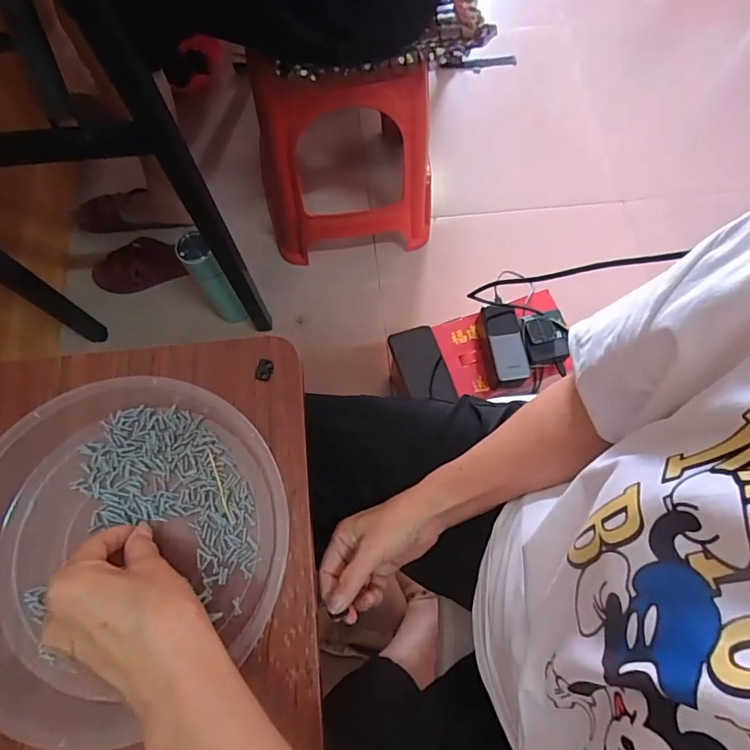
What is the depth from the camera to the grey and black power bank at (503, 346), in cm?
73.0
